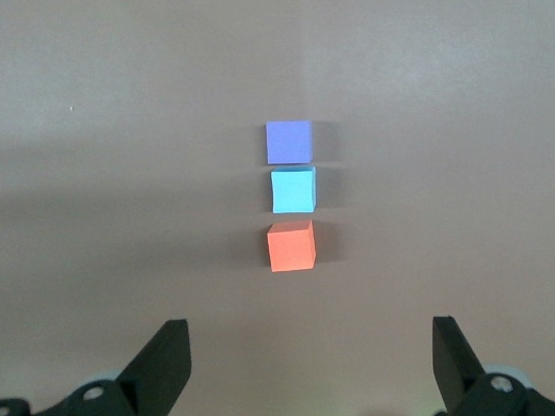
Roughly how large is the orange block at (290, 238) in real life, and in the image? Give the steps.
Physical span ≈ 7.3 cm
Opposite edges: (289, 222), (294, 270)
Apparent span = √((294 − 289)² + (270 − 222)²) = 48 px
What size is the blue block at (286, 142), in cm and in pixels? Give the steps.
Physical span ≈ 6.4 cm
Opposite edges: (266, 143), (311, 141)
Apparent span = √((311 − 266)² + (143 − 141)²) = 45 px
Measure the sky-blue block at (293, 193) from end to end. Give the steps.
Physical span ≈ 6.7 cm
Opposite edges: (293, 166), (294, 212)
Apparent span = √((294 − 293)² + (212 − 166)²) = 46 px
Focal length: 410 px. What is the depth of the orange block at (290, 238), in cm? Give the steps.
Depth = focal length × physical span / apparent span = 410 × 7.3 / 48 = 62.4 cm
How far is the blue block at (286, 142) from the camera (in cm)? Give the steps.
Depth = focal length × physical span / apparent span = 410 × 6.4 / 45 = 58.3 cm
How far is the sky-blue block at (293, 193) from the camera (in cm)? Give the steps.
Depth = focal length × physical span / apparent span = 410 × 6.7 / 46 = 59.7 cm
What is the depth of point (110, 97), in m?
0.640
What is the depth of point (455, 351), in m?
0.122
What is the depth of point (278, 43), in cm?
62.3
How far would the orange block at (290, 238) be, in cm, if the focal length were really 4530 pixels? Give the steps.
Depth = focal length × physical span / apparent span = 4530 × 7.3 / 48 = 688.9 cm
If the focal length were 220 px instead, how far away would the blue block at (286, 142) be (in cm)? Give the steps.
Depth = focal length × physical span / apparent span = 220 × 6.4 / 45 = 31.3 cm
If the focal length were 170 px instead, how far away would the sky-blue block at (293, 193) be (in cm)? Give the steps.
Depth = focal length × physical span / apparent span = 170 × 6.7 / 46 = 24.8 cm
